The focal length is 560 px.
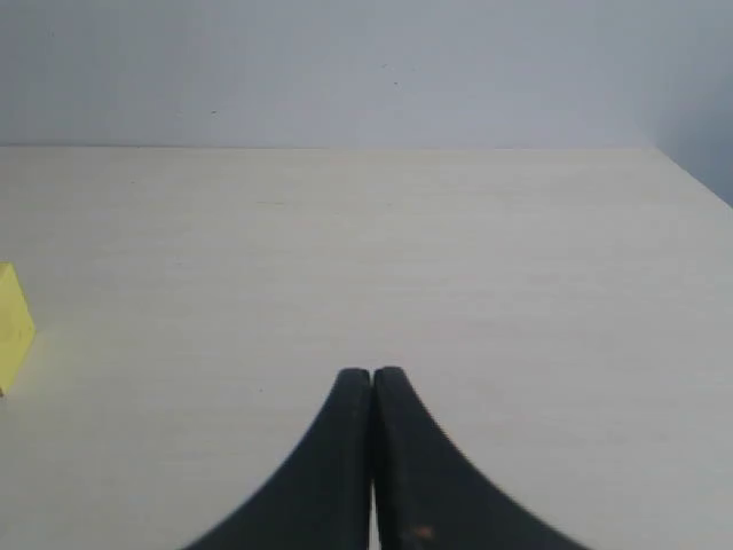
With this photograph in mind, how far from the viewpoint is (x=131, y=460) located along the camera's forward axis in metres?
0.308

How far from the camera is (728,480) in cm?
30.8

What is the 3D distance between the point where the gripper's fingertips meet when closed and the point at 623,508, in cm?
23.8

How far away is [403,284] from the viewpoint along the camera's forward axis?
445 millimetres

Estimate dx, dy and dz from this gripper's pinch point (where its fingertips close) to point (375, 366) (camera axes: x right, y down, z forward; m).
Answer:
(0.005, 0.040, 0.251)

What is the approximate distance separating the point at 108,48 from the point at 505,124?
1.451ft

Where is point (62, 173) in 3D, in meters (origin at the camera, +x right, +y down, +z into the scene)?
(-0.313, -0.083, 0.591)

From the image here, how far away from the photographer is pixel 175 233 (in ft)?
1.646

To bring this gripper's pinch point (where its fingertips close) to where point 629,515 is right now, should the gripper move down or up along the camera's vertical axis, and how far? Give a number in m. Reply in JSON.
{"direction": "down", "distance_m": 0.099}

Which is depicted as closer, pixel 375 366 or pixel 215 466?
pixel 215 466

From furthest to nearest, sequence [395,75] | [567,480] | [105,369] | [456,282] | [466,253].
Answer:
[395,75], [466,253], [456,282], [105,369], [567,480]

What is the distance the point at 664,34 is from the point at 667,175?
0.150 m

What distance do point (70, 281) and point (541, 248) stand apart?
1.268ft

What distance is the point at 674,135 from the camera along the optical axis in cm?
67.4

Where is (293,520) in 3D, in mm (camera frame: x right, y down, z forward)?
(-8, 30, 65)

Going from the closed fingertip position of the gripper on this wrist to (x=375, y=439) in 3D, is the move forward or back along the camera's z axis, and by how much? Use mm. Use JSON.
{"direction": "back", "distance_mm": 24}

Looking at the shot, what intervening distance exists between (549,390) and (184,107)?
49.2 centimetres

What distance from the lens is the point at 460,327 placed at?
405 mm

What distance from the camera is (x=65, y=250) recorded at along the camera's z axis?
0.474 meters

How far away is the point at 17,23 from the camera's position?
22.92 inches

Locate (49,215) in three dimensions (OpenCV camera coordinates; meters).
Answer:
(-0.287, -0.034, 0.519)

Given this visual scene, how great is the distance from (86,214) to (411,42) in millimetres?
369

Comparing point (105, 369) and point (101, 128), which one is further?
point (101, 128)

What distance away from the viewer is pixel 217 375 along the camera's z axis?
361 millimetres

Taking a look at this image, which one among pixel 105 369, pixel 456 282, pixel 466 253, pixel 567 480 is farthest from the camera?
pixel 466 253

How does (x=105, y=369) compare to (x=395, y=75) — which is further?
(x=395, y=75)

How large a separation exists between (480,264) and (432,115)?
246 mm
